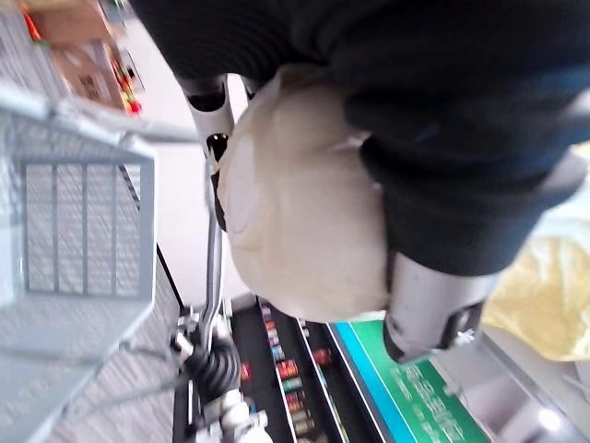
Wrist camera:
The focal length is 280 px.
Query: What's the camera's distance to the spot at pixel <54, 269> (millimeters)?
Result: 371 mm.
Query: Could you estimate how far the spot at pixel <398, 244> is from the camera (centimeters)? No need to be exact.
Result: 7 cm.
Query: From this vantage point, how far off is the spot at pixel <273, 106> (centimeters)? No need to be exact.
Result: 7 cm.
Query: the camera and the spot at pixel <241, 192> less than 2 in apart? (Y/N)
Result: N.
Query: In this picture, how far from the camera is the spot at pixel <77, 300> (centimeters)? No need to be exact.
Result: 37 cm.
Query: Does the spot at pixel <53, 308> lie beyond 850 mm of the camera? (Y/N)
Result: N.
